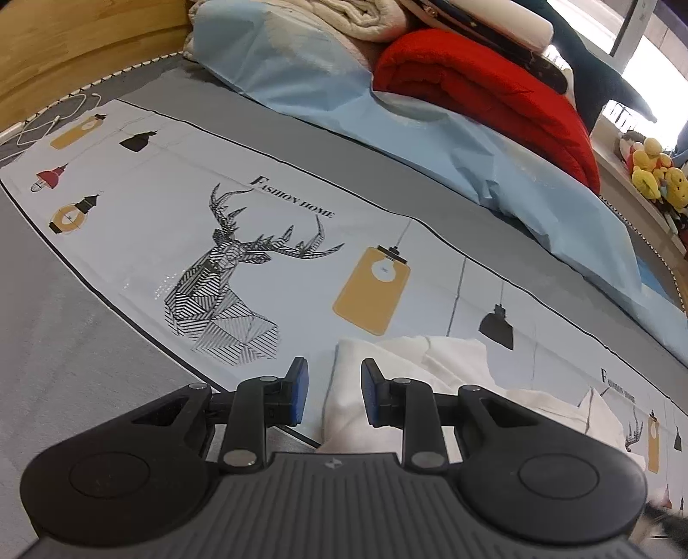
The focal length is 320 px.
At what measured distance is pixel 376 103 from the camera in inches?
22.82

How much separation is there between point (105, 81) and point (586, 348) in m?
1.199

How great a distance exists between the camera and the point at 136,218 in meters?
0.331

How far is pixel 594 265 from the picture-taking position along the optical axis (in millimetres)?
483

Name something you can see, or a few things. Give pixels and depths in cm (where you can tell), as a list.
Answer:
- light blue quilt (430, 129): 55.8 cm
- white cable (56, 121)
- folded red blanket (486, 95): 47.5 cm
- small white garment (413, 374)

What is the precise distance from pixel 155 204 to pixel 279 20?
1.492 ft

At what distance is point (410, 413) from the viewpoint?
0.083 metres

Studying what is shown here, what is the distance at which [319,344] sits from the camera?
30.0 cm

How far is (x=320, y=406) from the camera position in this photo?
0.256m

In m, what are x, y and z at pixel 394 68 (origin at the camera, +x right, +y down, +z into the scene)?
(0.116, -0.436, 0.519)

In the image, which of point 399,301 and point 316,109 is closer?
point 399,301

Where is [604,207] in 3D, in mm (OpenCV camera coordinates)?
(548, -166, 465)

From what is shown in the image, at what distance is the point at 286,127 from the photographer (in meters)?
0.532

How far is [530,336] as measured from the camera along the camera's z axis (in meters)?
0.375

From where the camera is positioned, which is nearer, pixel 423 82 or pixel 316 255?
pixel 316 255

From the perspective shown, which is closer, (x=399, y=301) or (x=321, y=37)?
(x=399, y=301)

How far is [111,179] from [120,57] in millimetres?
548

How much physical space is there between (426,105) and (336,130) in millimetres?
190
